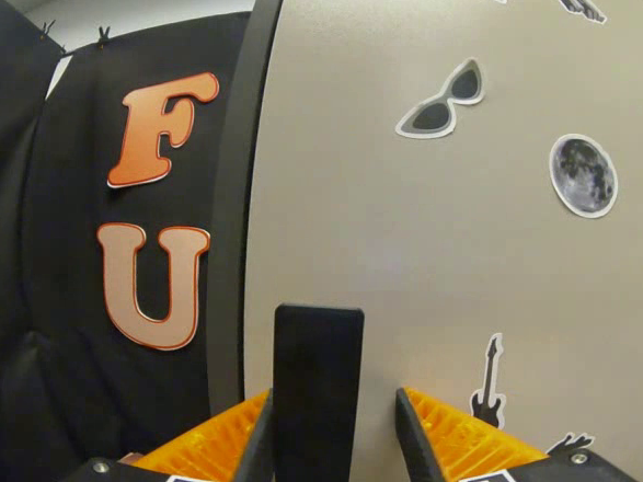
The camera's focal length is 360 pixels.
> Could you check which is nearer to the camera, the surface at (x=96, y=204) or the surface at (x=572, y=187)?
The surface at (x=572, y=187).
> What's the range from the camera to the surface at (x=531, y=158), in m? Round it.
0.15 m.
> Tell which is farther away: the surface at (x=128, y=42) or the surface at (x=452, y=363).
The surface at (x=128, y=42).
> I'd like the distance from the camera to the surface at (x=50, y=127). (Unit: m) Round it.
0.74 m.
